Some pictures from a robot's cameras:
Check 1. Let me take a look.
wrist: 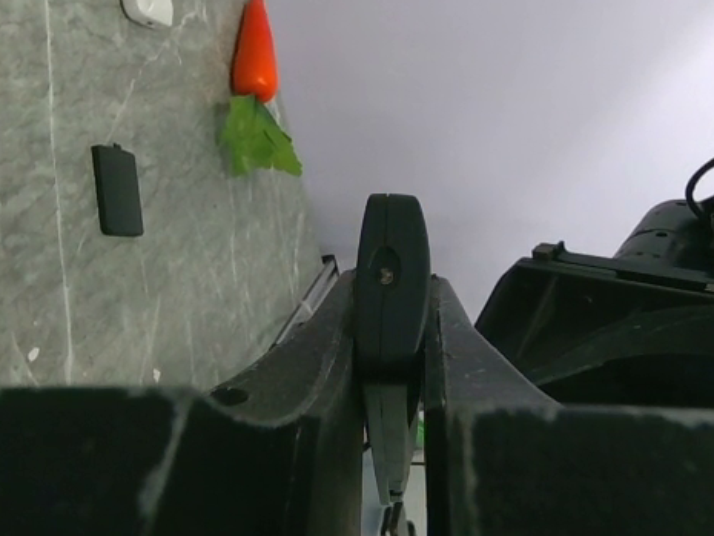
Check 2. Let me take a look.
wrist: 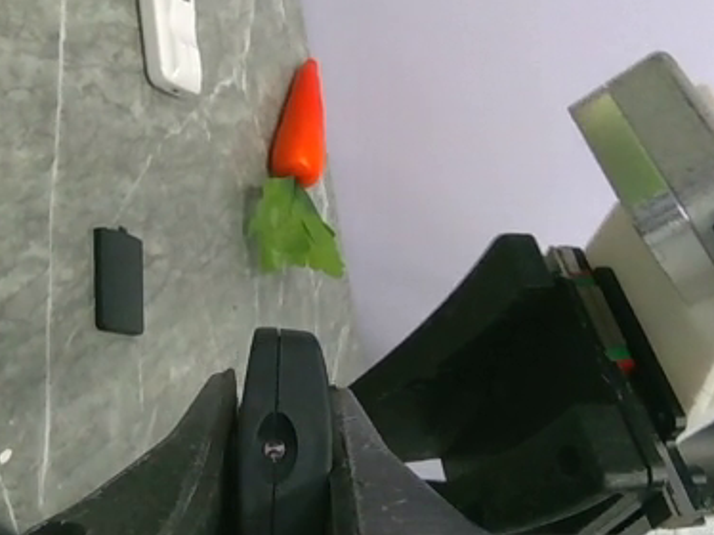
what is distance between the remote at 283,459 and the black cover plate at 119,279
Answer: About 33.0 centimeters.
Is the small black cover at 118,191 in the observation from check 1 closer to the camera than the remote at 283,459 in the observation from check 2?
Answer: No.
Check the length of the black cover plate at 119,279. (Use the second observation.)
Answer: About 5.9 centimeters.
